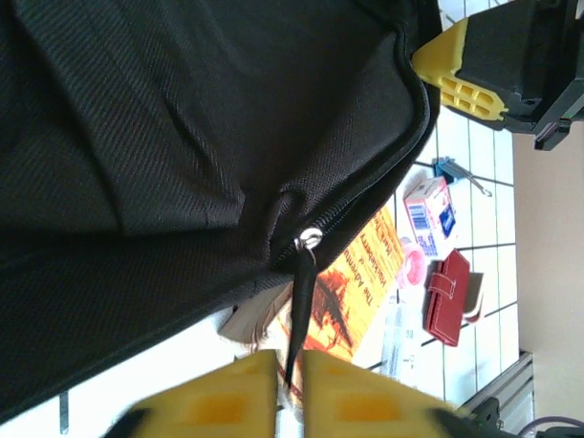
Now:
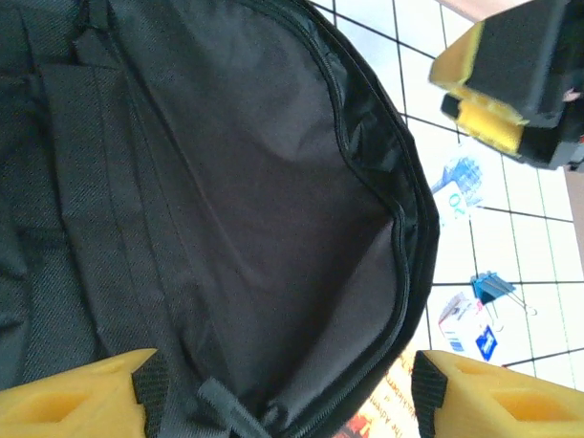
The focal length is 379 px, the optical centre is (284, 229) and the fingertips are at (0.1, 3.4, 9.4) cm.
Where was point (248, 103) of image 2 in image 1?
out of view
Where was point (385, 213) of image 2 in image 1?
[384, 29]
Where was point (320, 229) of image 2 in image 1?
[312, 36]
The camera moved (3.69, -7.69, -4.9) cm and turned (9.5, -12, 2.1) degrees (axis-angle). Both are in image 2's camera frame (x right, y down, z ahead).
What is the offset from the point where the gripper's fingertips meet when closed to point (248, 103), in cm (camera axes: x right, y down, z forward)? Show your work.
Match in image 1: out of view, so can't triangulate
Depth ≈ 27.3 cm
Right of the camera = (x - centre x) × depth / focal length = (248 - 284) × 27.3 / 379 = -2.6 cm
Down from the camera = (y - centre y) × depth / focal length = (103 - 229) × 27.3 / 379 = -9.1 cm
From the fingertips = (right, down, depth) - fingertips = (-2.6, -9.1, 27.3) - (0.1, 3.4, 9.4) = (-2.7, -12.5, 17.9) cm
Would closing now pinch that exact spot? no
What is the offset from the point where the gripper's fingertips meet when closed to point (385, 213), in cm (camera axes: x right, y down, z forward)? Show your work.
Match in image 1: (384, 29)
Lens distortion: small
With the camera's turn undone = (384, 29) rotated by (-9.5, 12, -2.1) degrees = (458, 87)
Parallax in y = 87 - 213 = -126 px
Pixels from centre = 87 - 229 = -142 px
Depth = (focal length × move down - pixels from centre × move ahead) / parallax = (379 × (-7.69) - (-142) × (-4.9)) / (-126) = (-2914.51 - 695.8) / (-126) = -3610.31 / (-126) = 28.7 cm
Right of the camera = (x - centre x) × depth / focal length = (385 - 284) × 28.7 / 379 = 7.6 cm
Down from the camera = (y - centre y) × depth / focal length = (213 - 229) × 28.7 / 379 = -1.2 cm
From the fingertips = (right, down, depth) - fingertips = (7.6, -1.2, 28.7) - (0.1, 3.4, 9.4) = (7.5, -4.6, 19.3) cm
Would closing now pinch that exact spot? no
